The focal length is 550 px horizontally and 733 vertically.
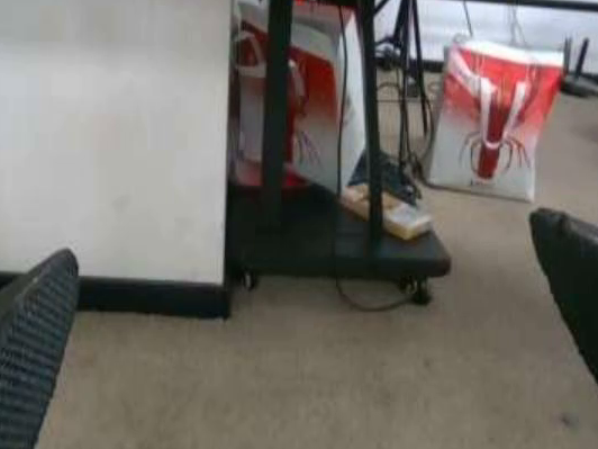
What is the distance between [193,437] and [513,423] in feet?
1.521

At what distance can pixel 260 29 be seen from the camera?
3.429 feet

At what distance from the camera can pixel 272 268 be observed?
1.001m

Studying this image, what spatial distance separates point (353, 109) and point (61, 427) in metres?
0.641

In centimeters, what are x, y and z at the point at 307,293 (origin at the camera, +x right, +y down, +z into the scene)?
(1.7, 9.8, 105.0)

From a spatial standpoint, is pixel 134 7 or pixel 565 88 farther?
pixel 565 88

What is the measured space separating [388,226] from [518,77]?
619mm

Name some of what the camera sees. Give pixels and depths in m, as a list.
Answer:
- black cart (329,235): 1.068 m

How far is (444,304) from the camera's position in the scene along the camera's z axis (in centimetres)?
107.2

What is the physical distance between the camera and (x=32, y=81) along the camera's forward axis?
796 millimetres

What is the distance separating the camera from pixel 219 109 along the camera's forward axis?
33.18 inches

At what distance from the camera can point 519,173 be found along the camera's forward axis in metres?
1.532

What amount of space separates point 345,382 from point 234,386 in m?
0.172

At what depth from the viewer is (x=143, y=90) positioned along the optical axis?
32.28 inches

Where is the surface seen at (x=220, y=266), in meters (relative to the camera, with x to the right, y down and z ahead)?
(-0.132, 0.054, 0.926)

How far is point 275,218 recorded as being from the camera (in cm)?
103.2

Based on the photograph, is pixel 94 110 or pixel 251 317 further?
pixel 251 317

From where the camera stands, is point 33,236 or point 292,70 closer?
point 33,236
